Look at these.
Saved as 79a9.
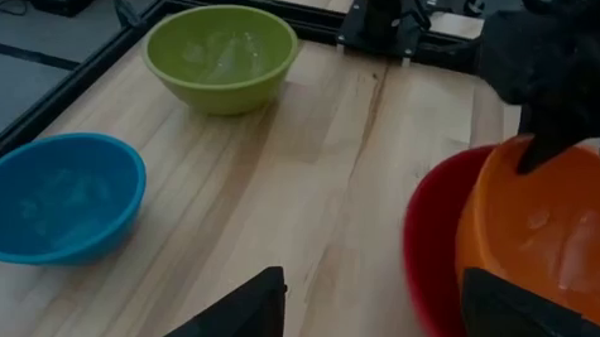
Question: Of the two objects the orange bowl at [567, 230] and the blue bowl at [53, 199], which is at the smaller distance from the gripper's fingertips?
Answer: orange bowl

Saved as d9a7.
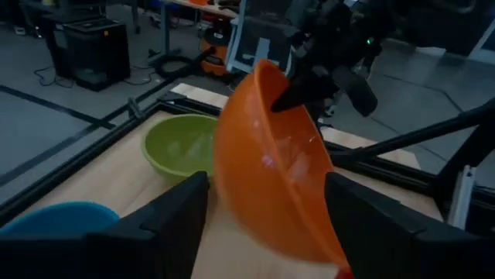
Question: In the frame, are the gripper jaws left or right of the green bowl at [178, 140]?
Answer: right

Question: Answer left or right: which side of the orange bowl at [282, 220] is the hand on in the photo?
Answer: left

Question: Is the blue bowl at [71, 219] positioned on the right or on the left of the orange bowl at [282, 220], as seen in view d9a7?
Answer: left

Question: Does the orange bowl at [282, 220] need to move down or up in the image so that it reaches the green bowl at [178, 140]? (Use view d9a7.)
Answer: up

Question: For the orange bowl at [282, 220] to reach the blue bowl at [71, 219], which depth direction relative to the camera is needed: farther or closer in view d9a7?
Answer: farther

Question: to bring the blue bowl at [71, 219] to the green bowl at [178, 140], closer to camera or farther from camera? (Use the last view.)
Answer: farther

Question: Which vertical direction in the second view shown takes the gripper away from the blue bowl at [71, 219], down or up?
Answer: up

